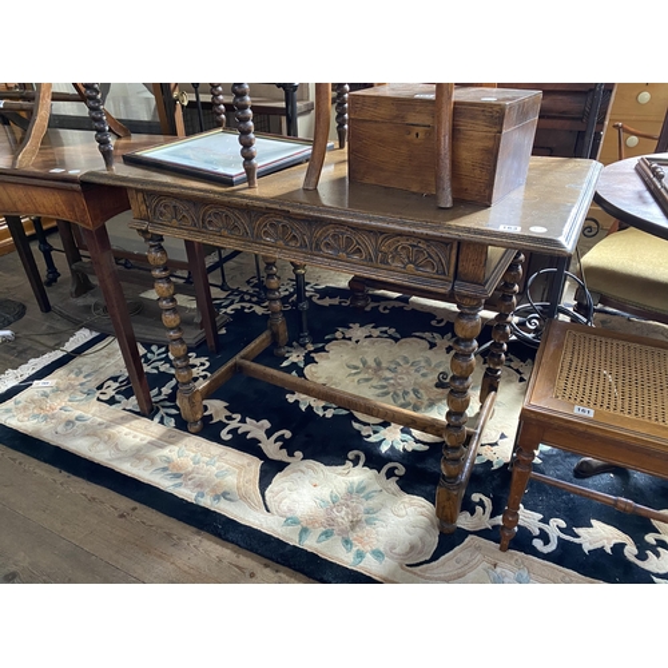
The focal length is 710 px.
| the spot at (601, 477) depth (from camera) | 1.84 metres. |
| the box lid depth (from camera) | 1.32 metres. |
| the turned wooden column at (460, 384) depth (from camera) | 1.52 metres. |
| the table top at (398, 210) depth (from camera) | 1.39 metres. |
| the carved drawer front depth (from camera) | 1.51 metres. |
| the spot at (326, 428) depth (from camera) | 2.03 metres. |
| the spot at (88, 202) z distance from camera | 1.77 metres. |
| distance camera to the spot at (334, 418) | 2.06 metres. |
